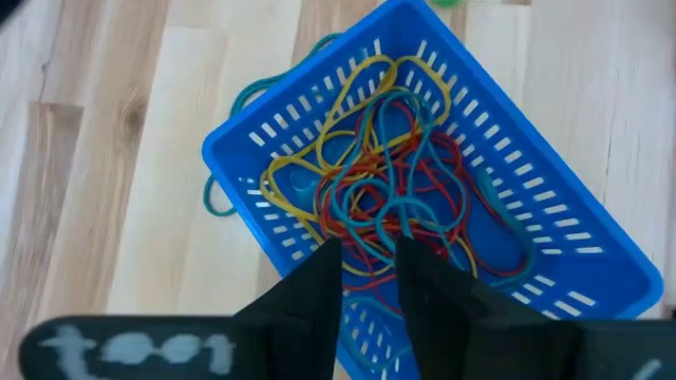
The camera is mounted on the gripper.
the bin @ (265, 143) horizontal side vs hand:
Left.
the bin @ (265, 143) offset from the jaw tips along pointing direction:
2.7 inches.
